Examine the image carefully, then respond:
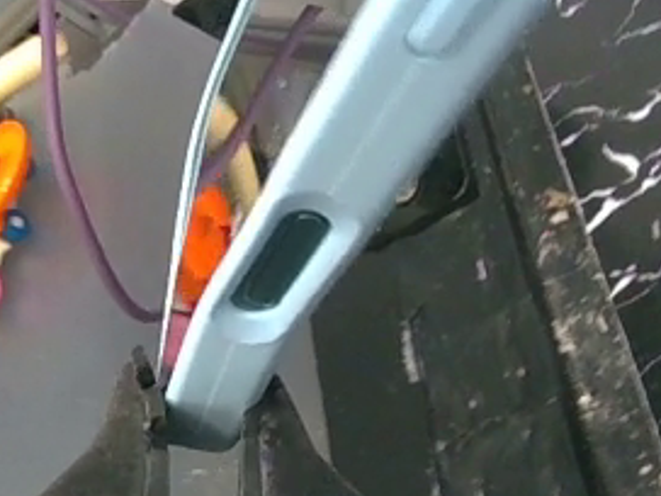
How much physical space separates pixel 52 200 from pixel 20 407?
17.7 centimetres

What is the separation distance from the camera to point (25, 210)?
2.560ft

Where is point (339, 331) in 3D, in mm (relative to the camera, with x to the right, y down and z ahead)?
(3, 43, 490)

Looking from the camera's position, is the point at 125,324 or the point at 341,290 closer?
the point at 341,290

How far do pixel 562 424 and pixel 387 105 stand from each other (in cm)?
33.1

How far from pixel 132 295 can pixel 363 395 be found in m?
0.226

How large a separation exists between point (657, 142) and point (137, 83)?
44.8 cm

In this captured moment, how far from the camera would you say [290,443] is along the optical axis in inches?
4.35

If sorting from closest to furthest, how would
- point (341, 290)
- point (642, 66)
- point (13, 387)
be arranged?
point (642, 66)
point (341, 290)
point (13, 387)

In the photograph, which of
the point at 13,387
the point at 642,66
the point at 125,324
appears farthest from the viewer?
the point at 13,387

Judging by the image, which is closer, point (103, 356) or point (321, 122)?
point (321, 122)

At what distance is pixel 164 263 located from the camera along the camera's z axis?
61.8 centimetres

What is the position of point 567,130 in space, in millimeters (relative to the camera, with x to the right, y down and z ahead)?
(107, -53, 450)

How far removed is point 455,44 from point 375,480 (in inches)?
14.84

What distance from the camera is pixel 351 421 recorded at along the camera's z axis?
0.461 metres

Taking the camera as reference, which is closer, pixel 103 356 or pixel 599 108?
pixel 599 108

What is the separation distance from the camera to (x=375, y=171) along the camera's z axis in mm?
91

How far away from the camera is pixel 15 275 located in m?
0.751

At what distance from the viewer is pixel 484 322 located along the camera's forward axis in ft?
1.440

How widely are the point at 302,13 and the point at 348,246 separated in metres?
0.352

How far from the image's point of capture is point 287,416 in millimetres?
122

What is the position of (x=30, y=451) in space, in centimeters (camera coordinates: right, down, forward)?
(-20.7, 14.0, 63.8)

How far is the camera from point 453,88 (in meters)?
0.085
